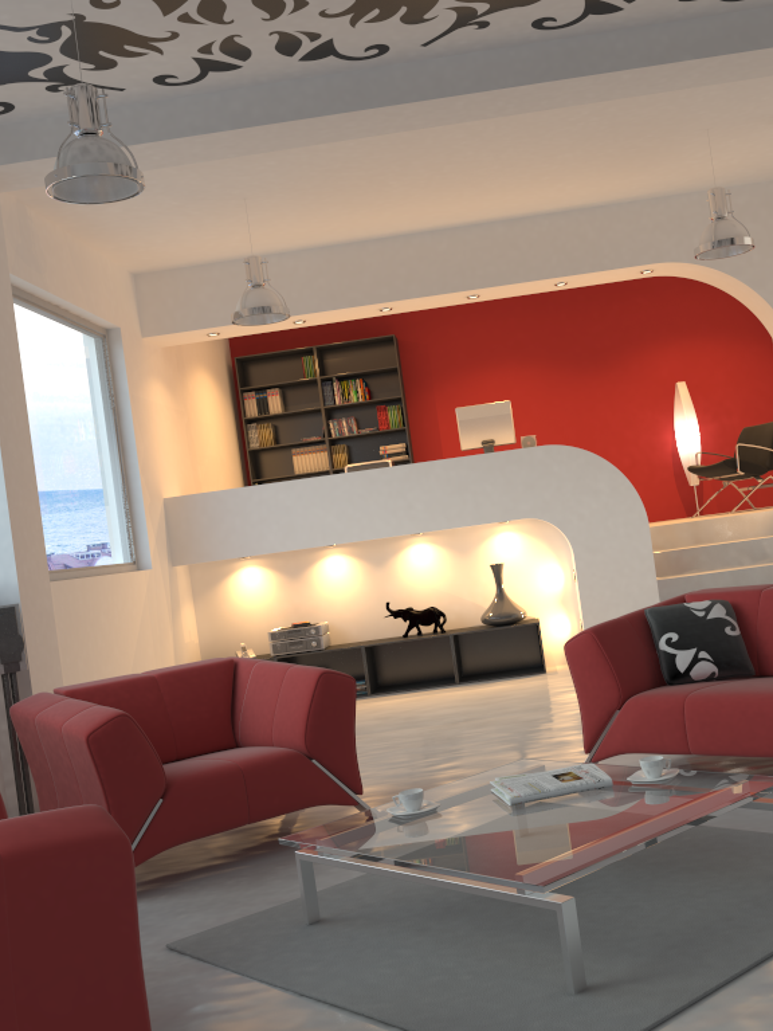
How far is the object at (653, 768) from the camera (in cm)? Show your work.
Edge pixels: (629, 776), (680, 771)
True size ≈ 16.5 cm
Size in pixels = √((680 − 629)² + (776 − 771)²) = 51 px
Focal length ≈ 1190 px
Depth = focal length × true size ÷ size in pixels = 1190 × 16.5 ÷ 51 = 385.0 cm
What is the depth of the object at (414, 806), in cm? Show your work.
Edge pixels: (388, 807), (438, 803)
True size ≈ 16.1 cm
Size in pixels = √((438 − 388)² + (807 − 803)²) = 50 px
Depth = focal length × true size ÷ size in pixels = 1190 × 16.1 ÷ 50 = 383.2 cm
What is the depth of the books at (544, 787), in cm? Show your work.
Edge pixels: (494, 793), (607, 774)
True size ≈ 37.7 cm
Size in pixels = √((607 − 494)² + (793 − 774)²) = 115 px
Depth = focal length × true size ÷ size in pixels = 1190 × 37.7 ÷ 115 = 390.1 cm
